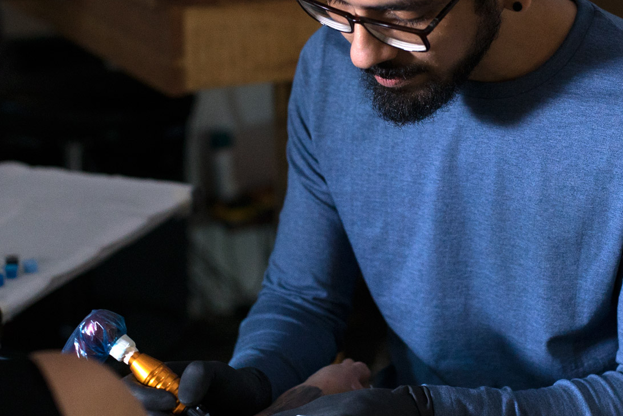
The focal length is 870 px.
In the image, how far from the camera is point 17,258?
1.38m

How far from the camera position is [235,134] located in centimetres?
344

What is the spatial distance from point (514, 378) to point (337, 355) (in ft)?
0.83

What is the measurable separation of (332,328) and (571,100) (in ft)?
1.47

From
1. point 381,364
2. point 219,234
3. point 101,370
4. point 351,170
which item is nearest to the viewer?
point 101,370

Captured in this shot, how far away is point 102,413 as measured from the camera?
0.59m

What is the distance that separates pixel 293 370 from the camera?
1103 mm

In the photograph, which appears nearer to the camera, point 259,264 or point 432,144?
point 432,144

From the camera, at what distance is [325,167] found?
118 cm

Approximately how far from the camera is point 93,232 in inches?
59.4

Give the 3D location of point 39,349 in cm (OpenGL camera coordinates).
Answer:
(-56, -29, -178)

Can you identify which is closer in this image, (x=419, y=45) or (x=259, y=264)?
(x=419, y=45)

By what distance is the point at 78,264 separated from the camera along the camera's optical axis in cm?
140

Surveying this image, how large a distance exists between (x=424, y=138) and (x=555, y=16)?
212 mm

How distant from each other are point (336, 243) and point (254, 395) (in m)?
0.30

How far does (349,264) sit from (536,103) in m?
0.36

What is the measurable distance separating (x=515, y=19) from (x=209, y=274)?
96.0 inches

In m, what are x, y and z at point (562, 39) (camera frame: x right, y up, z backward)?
(0.30, 0.20, -1.04)

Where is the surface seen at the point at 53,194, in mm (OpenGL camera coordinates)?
(-497, 26, -1659)

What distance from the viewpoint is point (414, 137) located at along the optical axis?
1.11 meters

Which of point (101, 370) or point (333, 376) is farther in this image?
point (333, 376)

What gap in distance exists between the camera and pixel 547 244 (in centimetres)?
104

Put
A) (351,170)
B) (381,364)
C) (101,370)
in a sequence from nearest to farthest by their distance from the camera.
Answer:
(101,370)
(351,170)
(381,364)
